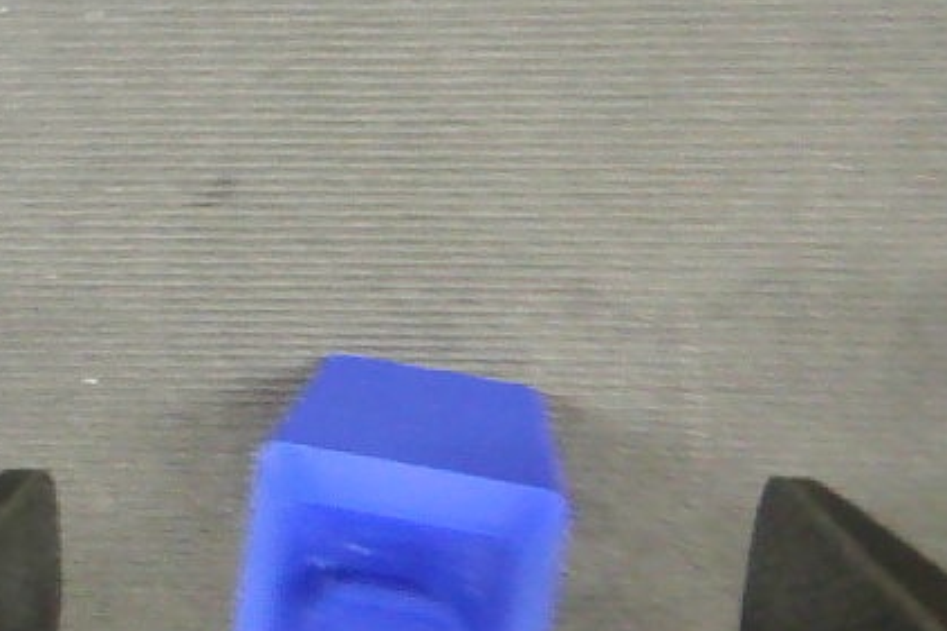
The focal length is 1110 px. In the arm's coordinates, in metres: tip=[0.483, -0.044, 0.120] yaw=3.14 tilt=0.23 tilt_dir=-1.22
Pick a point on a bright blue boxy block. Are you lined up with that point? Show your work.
Bright blue boxy block: pixel (407, 515)
Where the gripper would land: (431, 443)
Offset right in the image ~ -0.003 m
Offset up in the image ~ -0.009 m
Image right, in the arm's axes = (cos(yaw), sin(yaw)) = (cos(3.14), sin(3.14)) = (-1.000, 0.002)
Image up, in the arm's axes = (-sin(yaw), cos(yaw)) = (-0.002, -1.000)
Move = offset right * image right + offset up * image up = -0.003 * (-1.000, 0.002) + (-0.009) * (-0.002, -1.000) = (0.003, 0.009) m
Goal = tip + move = (0.483, -0.044) + (0.003, 0.009) = (0.486, -0.035) m
Distance to move = sqrt(0.003**2 + 0.009**2) = 0.009 m
Lined up (within 0.02 m)? 0.009 < 0.02, so yes
